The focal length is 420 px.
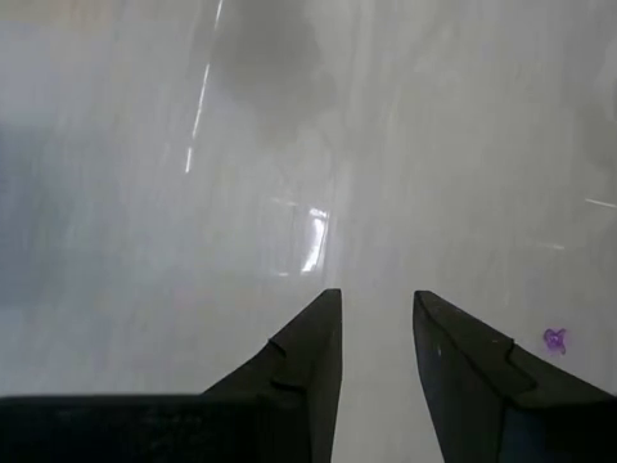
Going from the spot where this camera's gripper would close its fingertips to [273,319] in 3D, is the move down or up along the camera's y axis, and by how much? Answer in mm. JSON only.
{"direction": "down", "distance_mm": 42}

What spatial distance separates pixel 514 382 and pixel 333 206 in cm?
26.0

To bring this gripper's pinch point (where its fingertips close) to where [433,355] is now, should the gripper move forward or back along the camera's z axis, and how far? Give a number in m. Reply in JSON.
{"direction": "back", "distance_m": 0.021}

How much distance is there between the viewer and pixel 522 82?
0.359m

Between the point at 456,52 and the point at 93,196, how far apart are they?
30.8 cm

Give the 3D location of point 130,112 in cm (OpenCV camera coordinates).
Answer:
(-12.3, -8.3, 30.0)

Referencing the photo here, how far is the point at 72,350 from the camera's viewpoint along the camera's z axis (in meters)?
0.276

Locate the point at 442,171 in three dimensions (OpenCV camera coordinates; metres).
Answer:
(0.110, -0.049, 0.335)

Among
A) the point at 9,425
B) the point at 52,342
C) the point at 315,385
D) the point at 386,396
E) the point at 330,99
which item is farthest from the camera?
the point at 330,99

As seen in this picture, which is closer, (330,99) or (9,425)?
(9,425)

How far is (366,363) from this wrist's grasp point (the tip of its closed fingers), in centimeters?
21.3

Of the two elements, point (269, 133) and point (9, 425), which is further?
point (269, 133)

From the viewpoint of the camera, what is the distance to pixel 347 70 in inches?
13.06

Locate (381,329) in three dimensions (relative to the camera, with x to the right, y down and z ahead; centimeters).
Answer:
(5.5, 7.4, 31.0)

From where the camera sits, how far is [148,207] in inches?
11.58

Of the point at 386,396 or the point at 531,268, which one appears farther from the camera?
the point at 531,268

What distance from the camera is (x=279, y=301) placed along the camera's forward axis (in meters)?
0.301

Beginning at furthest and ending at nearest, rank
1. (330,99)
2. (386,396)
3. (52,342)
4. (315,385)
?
(330,99)
(386,396)
(52,342)
(315,385)

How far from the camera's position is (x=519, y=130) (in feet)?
1.155

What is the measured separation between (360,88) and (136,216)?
19.3 centimetres

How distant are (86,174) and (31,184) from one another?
0.109 feet

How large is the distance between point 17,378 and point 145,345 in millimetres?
75

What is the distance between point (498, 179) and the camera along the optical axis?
343mm

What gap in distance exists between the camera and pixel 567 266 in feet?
1.129

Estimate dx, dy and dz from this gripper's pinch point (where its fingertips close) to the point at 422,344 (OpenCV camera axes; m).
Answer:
(0.008, 0.006, -0.013)

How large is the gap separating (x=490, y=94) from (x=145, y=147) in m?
0.283

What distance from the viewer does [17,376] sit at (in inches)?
10.61
